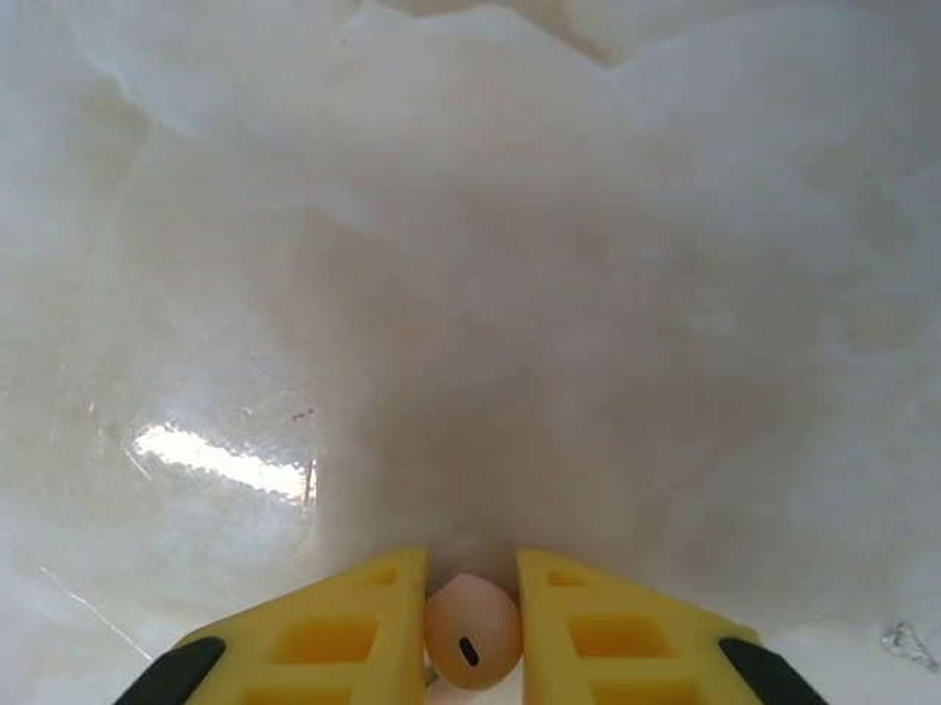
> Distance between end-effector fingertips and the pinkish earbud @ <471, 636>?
0.009 m
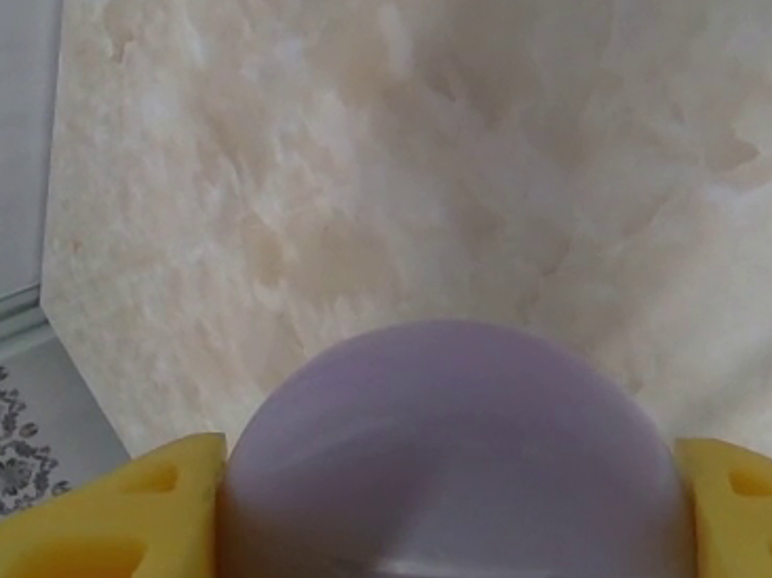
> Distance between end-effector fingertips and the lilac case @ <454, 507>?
0.020 m
